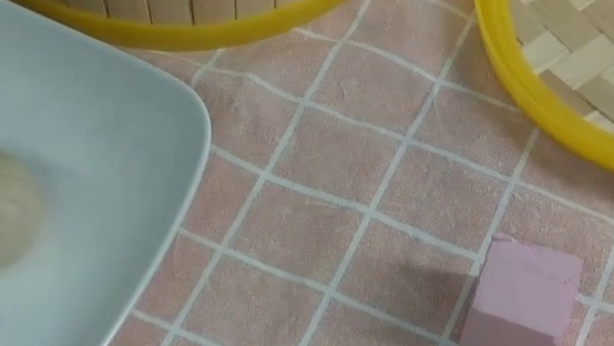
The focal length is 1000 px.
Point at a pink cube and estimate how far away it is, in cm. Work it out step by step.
Pixel: (524, 295)
Endpoints: (475, 291), (570, 322)
Span in the image = √((570 - 475)² + (322 - 291)²) = 100 px
Actual span ≈ 3.4 cm
Depth = focal length · actual span / span in the image = 1000 · 3.4 / 100 = 34.0 cm
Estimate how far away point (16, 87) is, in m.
0.425
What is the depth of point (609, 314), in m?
0.391
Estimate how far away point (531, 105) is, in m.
0.426
